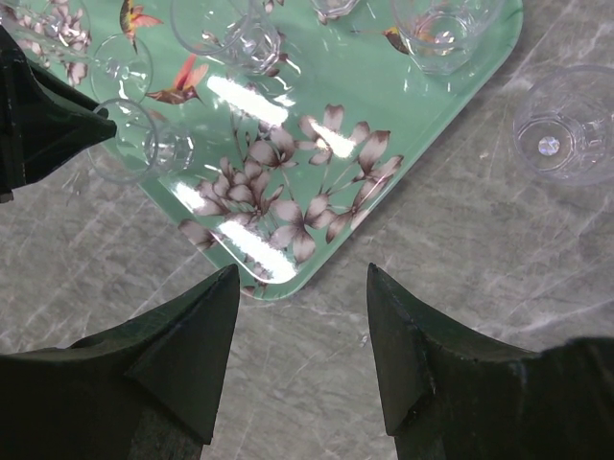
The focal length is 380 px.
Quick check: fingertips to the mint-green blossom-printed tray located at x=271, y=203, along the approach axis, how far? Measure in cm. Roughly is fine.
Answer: 14
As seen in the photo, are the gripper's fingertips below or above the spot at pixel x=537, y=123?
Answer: below
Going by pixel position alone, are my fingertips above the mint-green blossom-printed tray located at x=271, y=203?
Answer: no
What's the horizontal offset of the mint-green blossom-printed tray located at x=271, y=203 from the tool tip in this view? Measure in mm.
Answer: left by 32
